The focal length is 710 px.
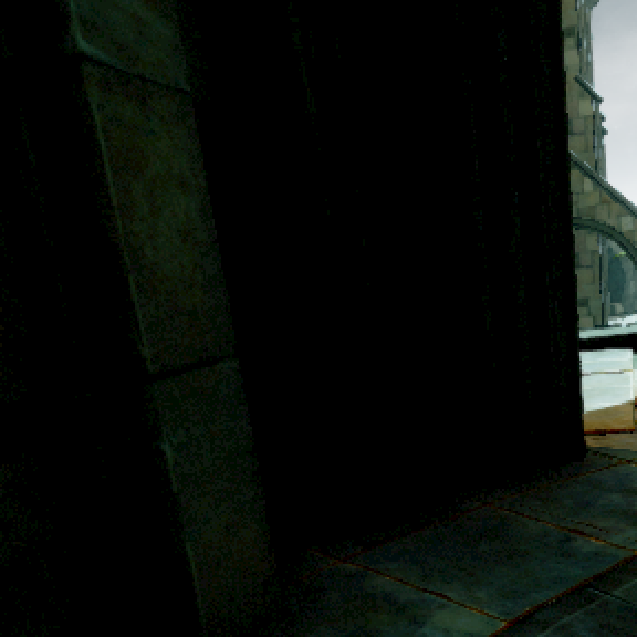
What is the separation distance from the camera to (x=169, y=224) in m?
2.26

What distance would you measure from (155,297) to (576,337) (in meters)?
2.36

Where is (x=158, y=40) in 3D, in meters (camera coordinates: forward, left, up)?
(2.35, 0.44, 0.76)

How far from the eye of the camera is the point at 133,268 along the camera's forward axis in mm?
2076

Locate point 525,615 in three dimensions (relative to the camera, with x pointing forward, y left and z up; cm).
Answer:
(207, -66, -95)

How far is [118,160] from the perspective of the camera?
2.10 meters

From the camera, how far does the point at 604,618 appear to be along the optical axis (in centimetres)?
197

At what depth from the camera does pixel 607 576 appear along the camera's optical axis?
2253 mm

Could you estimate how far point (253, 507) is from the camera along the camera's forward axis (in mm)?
2439

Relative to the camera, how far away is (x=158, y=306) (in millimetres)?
2144

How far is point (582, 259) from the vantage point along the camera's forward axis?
30795 millimetres

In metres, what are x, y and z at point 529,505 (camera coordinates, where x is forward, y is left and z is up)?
(3.12, -0.99, -0.87)

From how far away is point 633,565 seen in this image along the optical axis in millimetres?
2305
